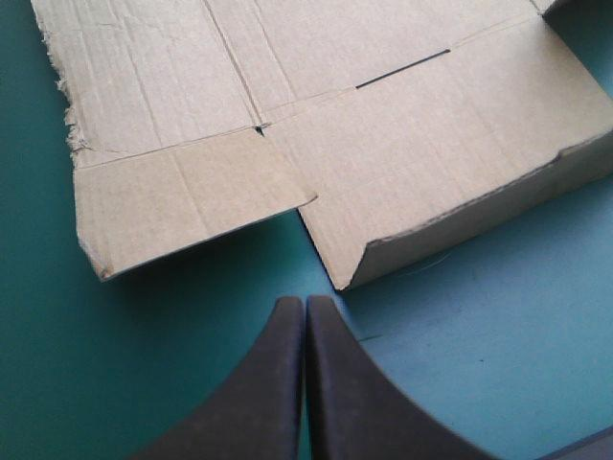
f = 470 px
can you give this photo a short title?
creased cardboard with folded flaps
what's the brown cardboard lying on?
a teal-green surface
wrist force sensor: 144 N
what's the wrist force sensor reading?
144 N
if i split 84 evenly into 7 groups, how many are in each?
there'd be 12 in each group.
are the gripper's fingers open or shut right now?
shut, fingers together
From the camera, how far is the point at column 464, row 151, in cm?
24.3 cm.
